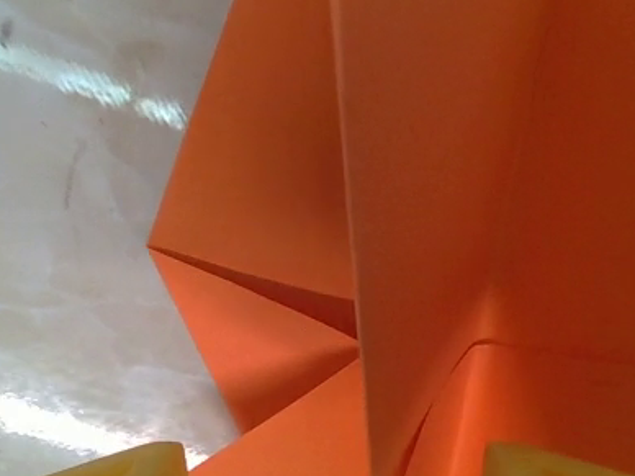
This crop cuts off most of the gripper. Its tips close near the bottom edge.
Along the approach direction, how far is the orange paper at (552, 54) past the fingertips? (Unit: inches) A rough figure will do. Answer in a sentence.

The orange paper at (552, 54) lies ahead of the gripper tips, along the gripper axis, by 2 in.

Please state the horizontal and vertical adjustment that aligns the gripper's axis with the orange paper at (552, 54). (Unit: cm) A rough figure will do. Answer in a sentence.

Aligning the claw with the orange paper at (552, 54) in the end effector's frame takes 4 cm right and 5 cm up.

